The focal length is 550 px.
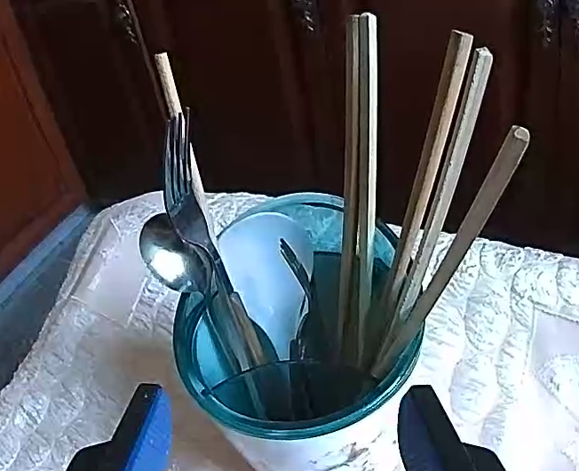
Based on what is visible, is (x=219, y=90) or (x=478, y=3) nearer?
(x=478, y=3)

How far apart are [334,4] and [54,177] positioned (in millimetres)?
878

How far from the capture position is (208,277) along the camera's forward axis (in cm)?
23.1

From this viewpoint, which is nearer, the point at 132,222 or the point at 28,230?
the point at 132,222

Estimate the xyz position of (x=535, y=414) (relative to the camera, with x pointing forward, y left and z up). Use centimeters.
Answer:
(29.4, -14.8, -10.6)

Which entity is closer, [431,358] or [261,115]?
[431,358]

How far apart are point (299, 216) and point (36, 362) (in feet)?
0.850

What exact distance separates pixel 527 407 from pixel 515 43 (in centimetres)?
62.8

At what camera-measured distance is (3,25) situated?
3.621ft

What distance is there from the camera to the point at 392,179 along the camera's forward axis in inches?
39.14

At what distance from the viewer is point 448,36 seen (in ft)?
2.577

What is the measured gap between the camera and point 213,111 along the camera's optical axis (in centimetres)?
106.9

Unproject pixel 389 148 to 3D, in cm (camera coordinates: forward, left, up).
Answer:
(95.8, -17.8, 15.4)

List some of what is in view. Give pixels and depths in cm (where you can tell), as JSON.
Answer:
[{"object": "white spoon", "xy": [262, 269], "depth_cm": 27.0}, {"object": "metal fork", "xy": [182, 180]}, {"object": "metal spoon", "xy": [169, 256]}]

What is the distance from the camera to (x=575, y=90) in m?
0.743

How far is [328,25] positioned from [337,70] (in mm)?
83

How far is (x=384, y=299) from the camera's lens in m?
0.243

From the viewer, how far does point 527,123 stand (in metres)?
0.817
